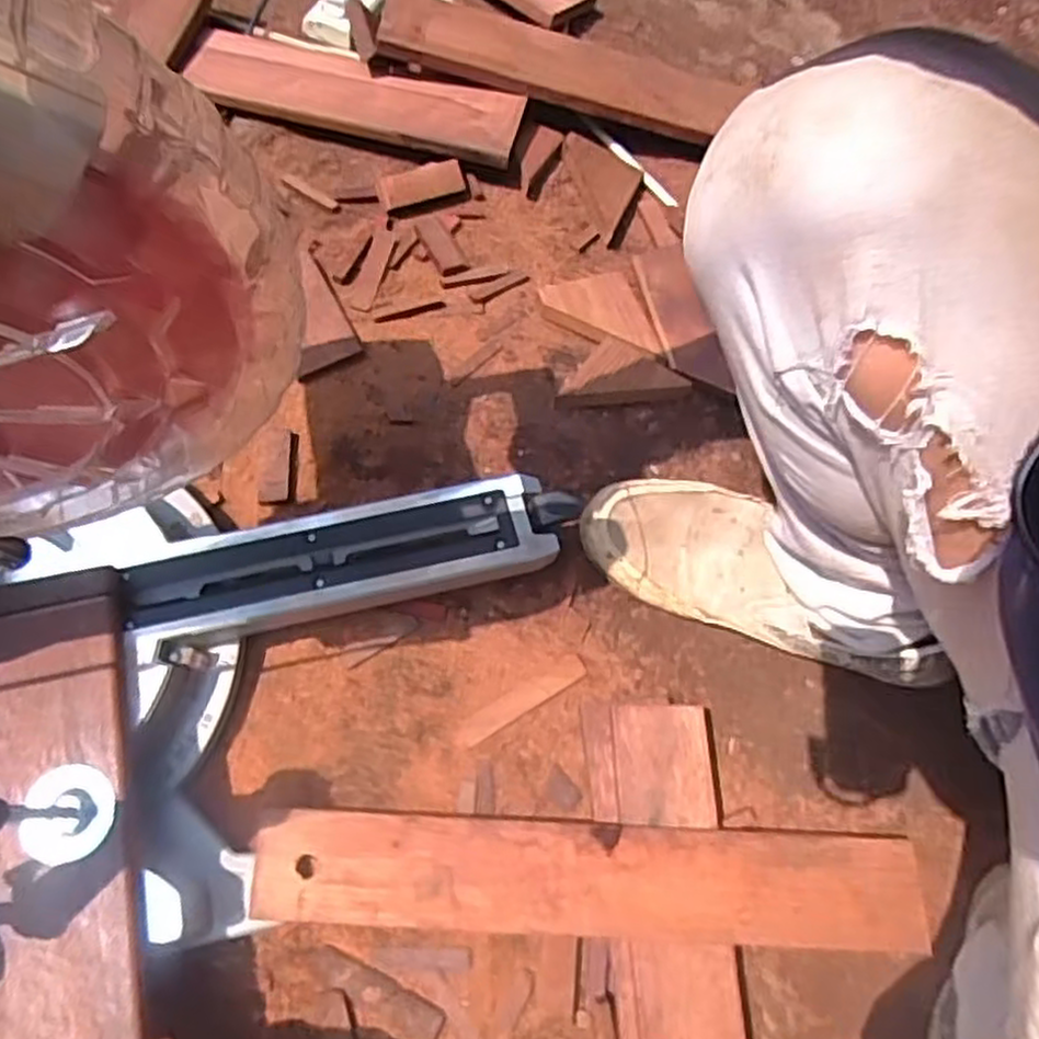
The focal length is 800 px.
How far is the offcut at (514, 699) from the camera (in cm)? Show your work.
Edge pixels: (456, 743), (583, 663)
Actual span ~ 11.3 cm
Span in pixels = sqrt((583 - 456)**2 + (743 - 663)**2) = 150 px
Depth = focal length * actual span / span in pixels = 800 * 11.3 / 150 = 60.3 cm
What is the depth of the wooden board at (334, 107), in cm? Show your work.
Edge pixels: (189, 57), (517, 139)
Actual span ~ 34.6 cm
Span in pixels = sqrt((517 - 189)**2 + (139 - 57)**2) = 338 px
Depth = focal length * actual span / span in pixels = 800 * 34.6 / 338 = 81.9 cm
